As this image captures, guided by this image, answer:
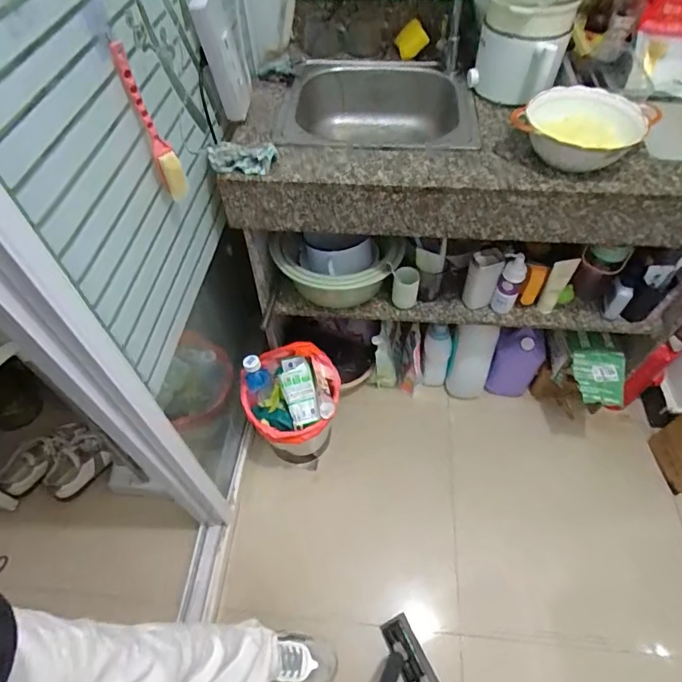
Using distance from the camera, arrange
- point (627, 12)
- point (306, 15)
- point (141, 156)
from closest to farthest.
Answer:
1. point (141, 156)
2. point (627, 12)
3. point (306, 15)

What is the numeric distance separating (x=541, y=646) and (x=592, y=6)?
1.430 meters

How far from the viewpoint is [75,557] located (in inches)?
49.26

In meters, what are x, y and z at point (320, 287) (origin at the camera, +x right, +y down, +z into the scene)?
(-0.046, -0.119, 1.035)

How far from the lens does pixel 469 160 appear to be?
34.10 inches

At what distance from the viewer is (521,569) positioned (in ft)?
3.980

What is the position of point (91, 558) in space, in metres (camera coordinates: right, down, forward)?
(-0.675, 0.588, 1.253)

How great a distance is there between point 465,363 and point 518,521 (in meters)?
0.466

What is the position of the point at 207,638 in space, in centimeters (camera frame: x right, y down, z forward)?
(-23.5, 52.3, 81.7)

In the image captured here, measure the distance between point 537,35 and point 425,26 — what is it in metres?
0.295

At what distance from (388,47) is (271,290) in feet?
2.073

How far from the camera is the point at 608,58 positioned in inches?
40.07

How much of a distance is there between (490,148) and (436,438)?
778 mm

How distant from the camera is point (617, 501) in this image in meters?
1.307

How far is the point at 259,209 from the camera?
87.5 cm

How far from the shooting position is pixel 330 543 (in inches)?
51.09

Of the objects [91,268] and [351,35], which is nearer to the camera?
[91,268]

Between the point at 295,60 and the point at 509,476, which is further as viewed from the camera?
the point at 509,476

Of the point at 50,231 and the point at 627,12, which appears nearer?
the point at 50,231

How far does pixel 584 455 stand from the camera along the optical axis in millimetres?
1379

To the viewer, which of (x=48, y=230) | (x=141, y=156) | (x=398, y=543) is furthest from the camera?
(x=398, y=543)

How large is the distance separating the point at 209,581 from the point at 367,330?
79.9 centimetres

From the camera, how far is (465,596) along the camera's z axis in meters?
1.171
